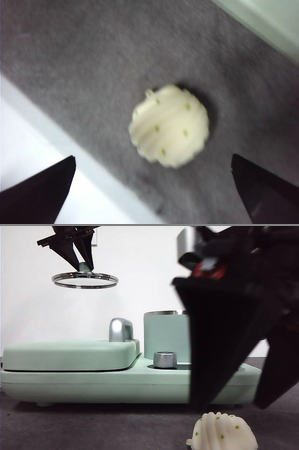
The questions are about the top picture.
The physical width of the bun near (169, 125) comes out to 5.6 cm.
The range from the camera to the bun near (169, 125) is 14.4 cm.
